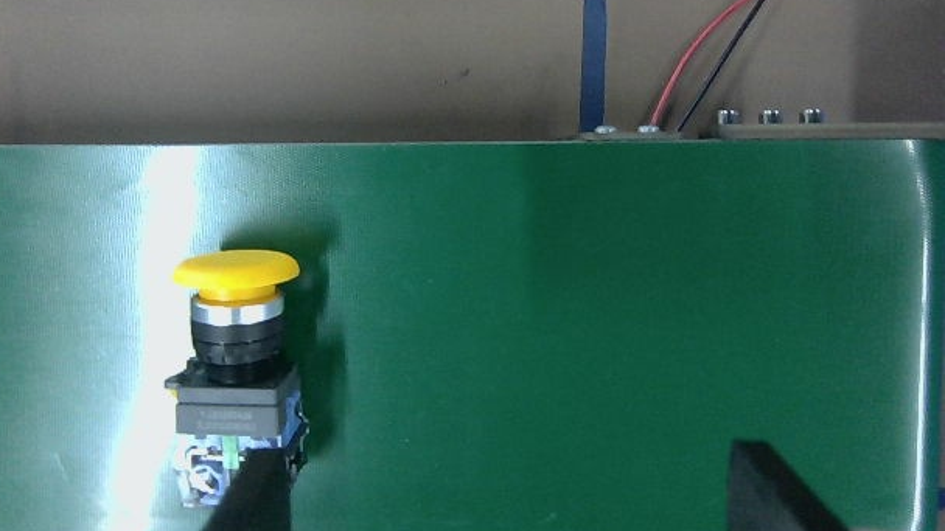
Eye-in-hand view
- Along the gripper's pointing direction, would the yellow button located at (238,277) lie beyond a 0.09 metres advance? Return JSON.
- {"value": false}
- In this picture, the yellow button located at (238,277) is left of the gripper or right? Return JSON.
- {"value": "left"}
